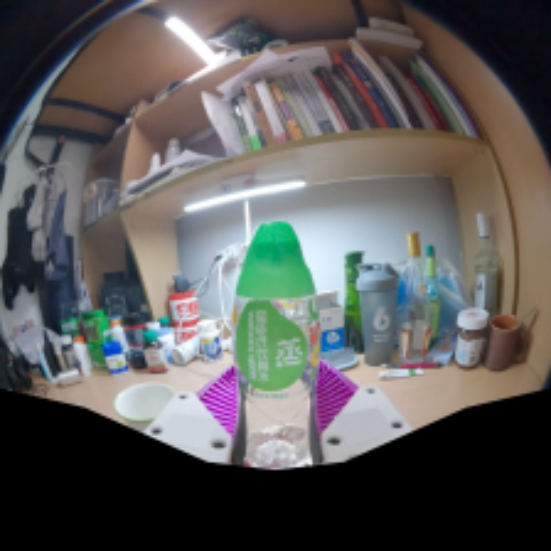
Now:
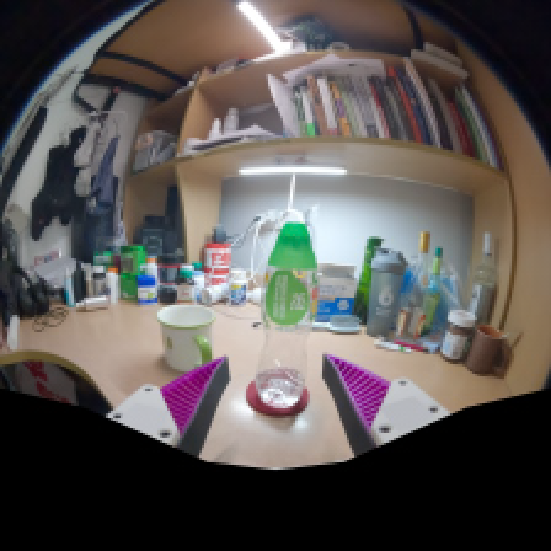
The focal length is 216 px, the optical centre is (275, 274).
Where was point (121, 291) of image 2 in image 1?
[92, 361]
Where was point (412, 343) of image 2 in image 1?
[421, 361]
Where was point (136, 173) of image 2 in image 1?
[88, 228]
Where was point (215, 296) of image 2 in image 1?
[186, 355]
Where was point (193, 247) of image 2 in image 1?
[155, 301]
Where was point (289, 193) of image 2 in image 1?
[244, 222]
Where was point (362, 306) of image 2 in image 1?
[355, 330]
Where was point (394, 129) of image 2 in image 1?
[352, 119]
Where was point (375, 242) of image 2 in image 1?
[355, 258]
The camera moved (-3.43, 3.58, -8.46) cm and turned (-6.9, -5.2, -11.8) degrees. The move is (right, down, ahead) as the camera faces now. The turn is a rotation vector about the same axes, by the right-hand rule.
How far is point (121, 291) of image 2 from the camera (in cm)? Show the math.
Same point in image 1: (92, 361)
Lens distortion: too large to triangulate
Depth by eye: about 55.8 cm
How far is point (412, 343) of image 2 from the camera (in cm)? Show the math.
Same point in image 1: (421, 361)
Lens distortion: too large to triangulate
Depth by eye: about 41.9 cm
